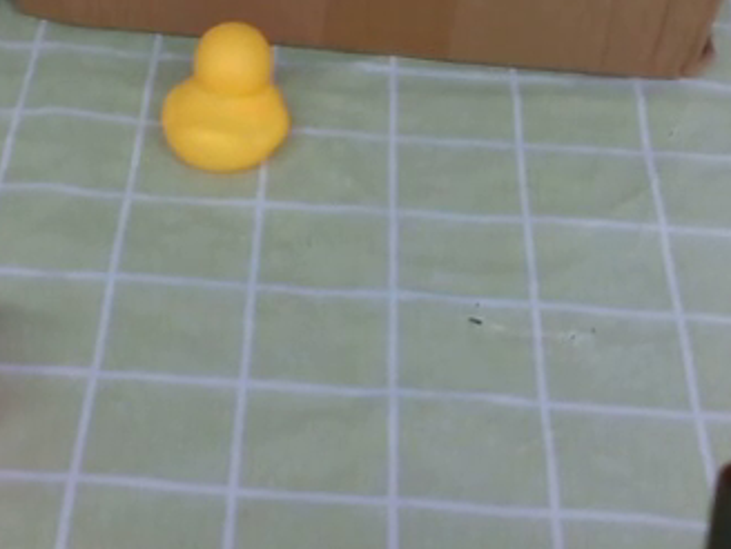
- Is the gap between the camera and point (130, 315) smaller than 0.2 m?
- no
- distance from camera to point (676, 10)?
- 0.528 m
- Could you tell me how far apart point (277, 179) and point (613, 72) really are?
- 0.151 m
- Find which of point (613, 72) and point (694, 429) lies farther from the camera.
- point (613, 72)
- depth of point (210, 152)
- 0.492 m
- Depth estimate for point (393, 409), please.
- 0.438 m
